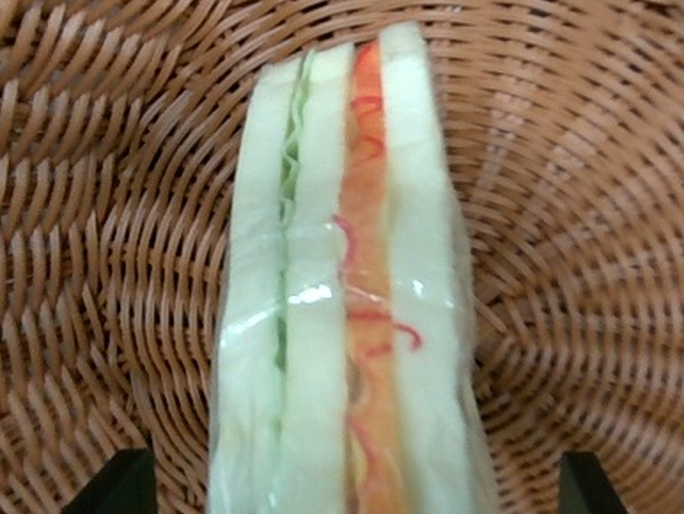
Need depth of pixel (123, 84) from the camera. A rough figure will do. The image puts pixel (123, 84) at a depth of 201 millimetres.
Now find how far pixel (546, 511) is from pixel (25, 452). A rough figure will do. Measured in 3D, the distance from pixel (25, 452) to pixel (546, 511) is 166 millimetres.
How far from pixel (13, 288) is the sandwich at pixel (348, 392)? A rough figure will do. The distance of the sandwich at pixel (348, 392) from pixel (13, 288) is about 129 millimetres.
